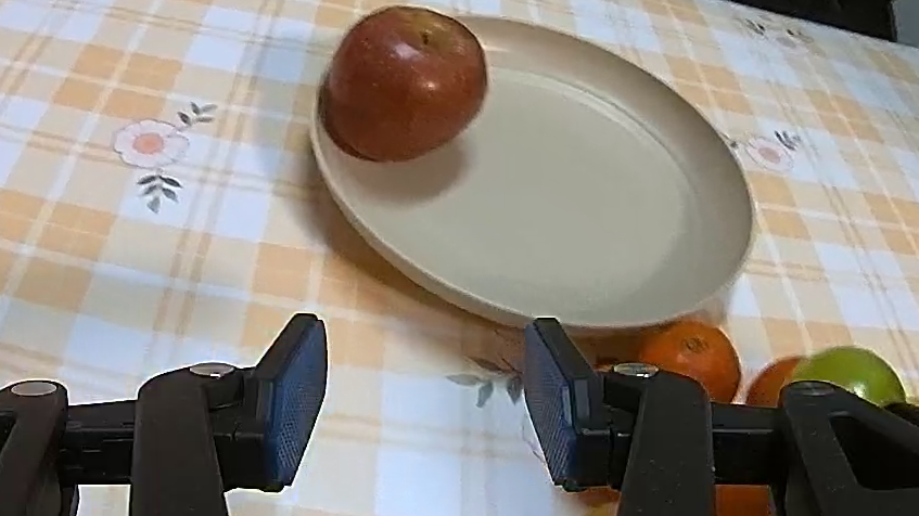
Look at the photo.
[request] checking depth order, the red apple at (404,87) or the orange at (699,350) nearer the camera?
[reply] the orange
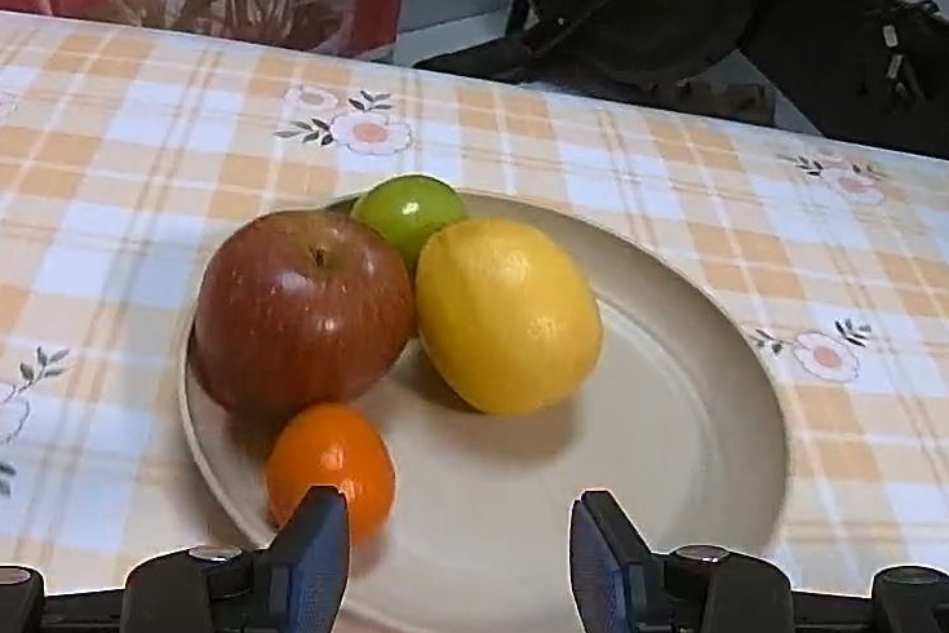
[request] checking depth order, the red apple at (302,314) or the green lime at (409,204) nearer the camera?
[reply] the red apple
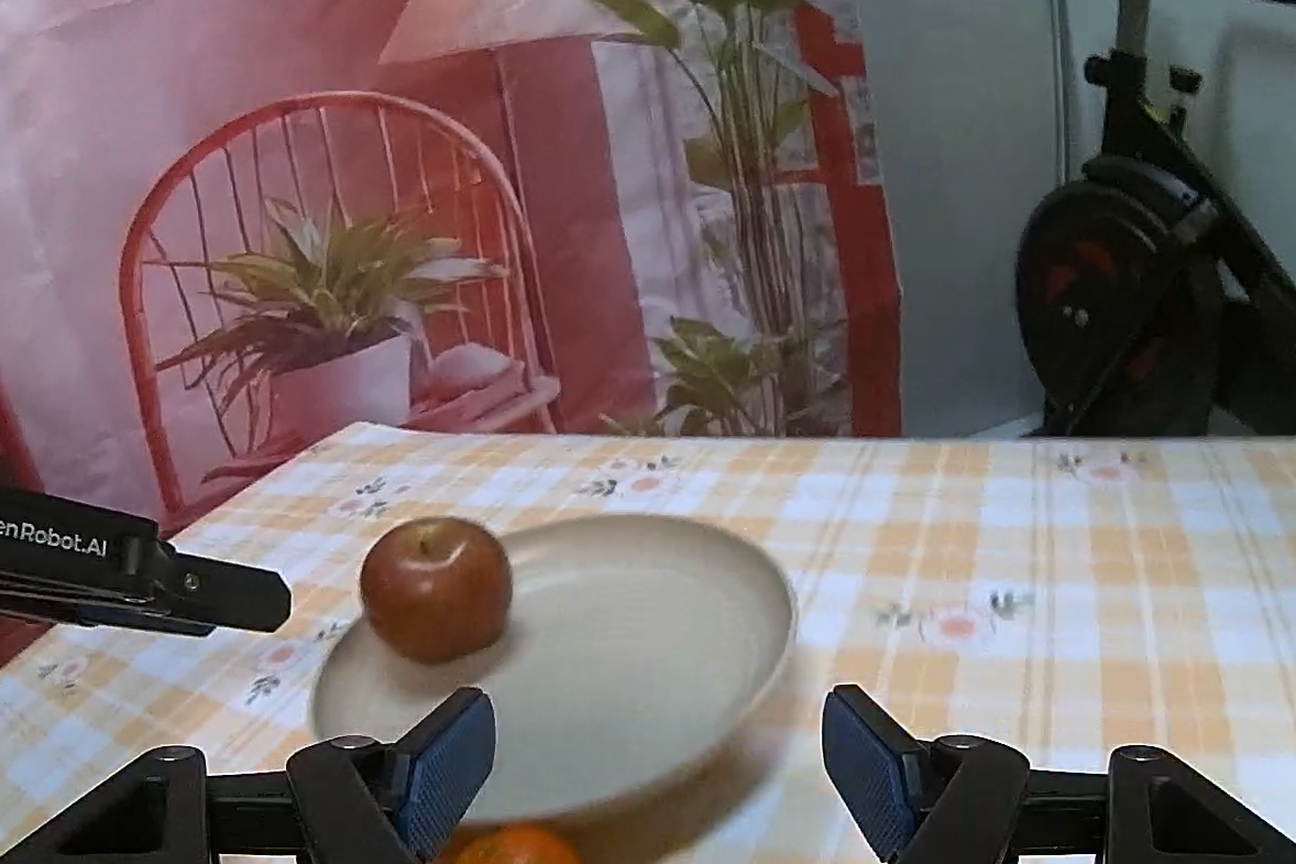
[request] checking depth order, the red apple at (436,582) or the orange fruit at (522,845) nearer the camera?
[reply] the orange fruit
